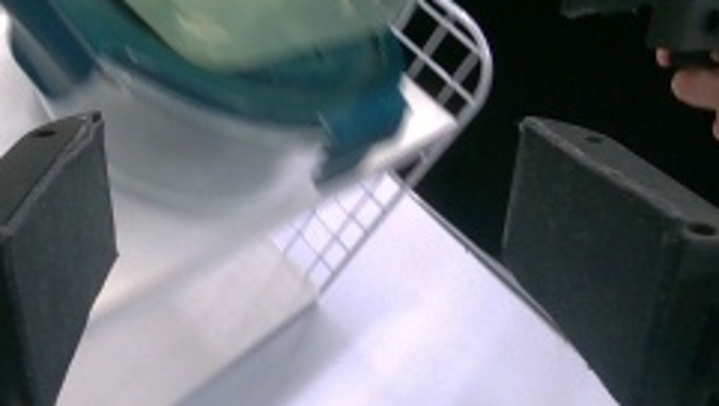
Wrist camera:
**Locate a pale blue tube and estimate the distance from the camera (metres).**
I don't see the pale blue tube anywhere in the frame.

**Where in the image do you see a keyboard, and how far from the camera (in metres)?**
I'd need a view that shows the keyboard, and this one doesn't.

**What is the true 3D distance from point <162, 401> to the teal lid at <234, 102>? Answer in a sentence.**
The teal lid at <234, 102> lies at a distance from point <162, 401> of about 0.26 metres.

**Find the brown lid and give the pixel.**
I can't answer that: there isn't a brown lid in the photo.

